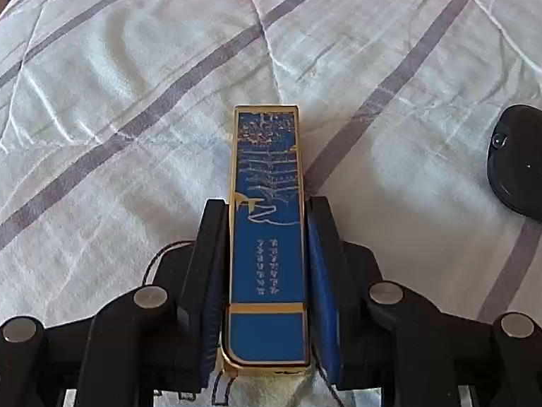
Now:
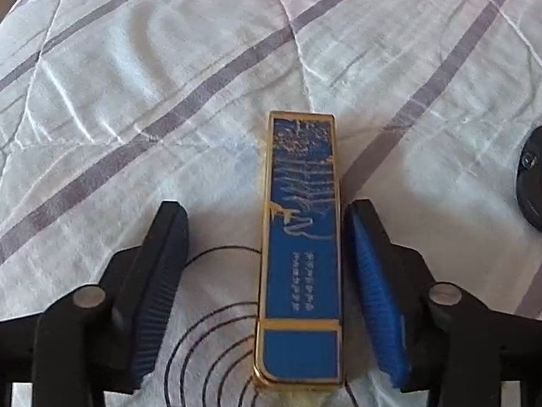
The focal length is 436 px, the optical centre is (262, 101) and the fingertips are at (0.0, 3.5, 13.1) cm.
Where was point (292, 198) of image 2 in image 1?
[256, 188]
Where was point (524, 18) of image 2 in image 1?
[496, 2]
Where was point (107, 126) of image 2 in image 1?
[85, 127]
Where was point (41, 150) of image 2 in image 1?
[24, 154]
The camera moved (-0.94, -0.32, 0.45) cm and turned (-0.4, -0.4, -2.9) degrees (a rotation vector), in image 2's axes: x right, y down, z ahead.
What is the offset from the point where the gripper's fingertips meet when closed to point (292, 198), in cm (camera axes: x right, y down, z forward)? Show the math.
In image 1: (256, 188)
Lens distortion: small
Without the rotation = (256, 188) rotated by (0.4, 0.4, 2.9) degrees = (255, 184)
Shift in x = 255 - 292 = -37 px
Pixels from centre = 255 - 262 = -7 px
Depth = (focal length * move right - pixels from centre * move ahead) / shift = (436 * (-0.94) - (-7) * 0.45) / (-37) = (-409.84 - (-3.15)) / (-37) = -406.69 / (-37) = 11.0 cm
Right of the camera = (x - centre x) * depth / focal length = (292 - 262) * 11.0 / 436 = 0.8 cm
Down from the camera = (y - centre y) * depth / focal length = (198 - 101) * 11.0 / 436 = 2.4 cm
Offset = (right, down, depth) - fingertips = (0.8, 2.4, 11.0) - (0.0, 3.5, 13.1) = (0.8, -1.1, -2.1) cm
If I closed now, would that point be between the fingertips? maybe
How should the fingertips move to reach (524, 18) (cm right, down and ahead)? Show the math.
In image 1: (496, 2)
Lens distortion: too large to triangulate
Depth ≈ 18.9 cm
Right of the camera ≈ 13.3 cm
Down from the camera ≈ -4.2 cm
Offset = (right, down, depth) - fingertips = (13.3, -4.2, 18.9) - (0.0, 3.5, 13.1) = (13.3, -7.7, 5.8) cm
If I closed now, would that point be between the fingertips? no
